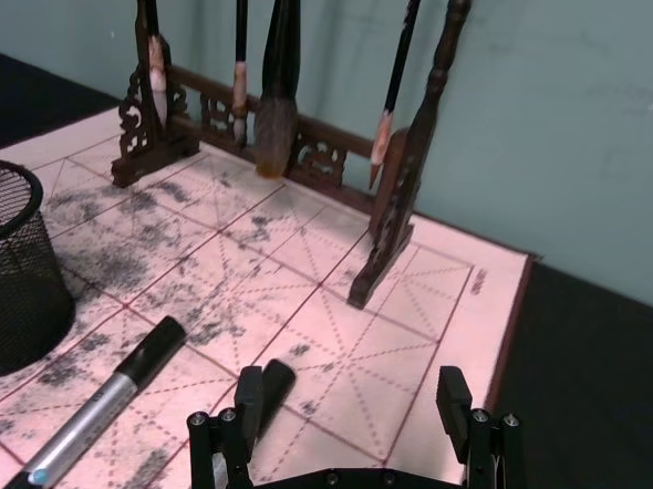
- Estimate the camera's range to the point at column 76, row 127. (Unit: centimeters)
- 47.9 centimeters
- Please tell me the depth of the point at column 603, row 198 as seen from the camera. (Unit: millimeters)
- 367 millimeters
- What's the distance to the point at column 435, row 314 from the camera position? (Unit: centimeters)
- 33.2 centimeters
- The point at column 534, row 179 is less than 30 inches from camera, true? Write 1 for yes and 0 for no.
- 1
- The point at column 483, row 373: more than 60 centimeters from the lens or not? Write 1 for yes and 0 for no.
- 0
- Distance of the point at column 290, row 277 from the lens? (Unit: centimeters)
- 34.4 centimeters
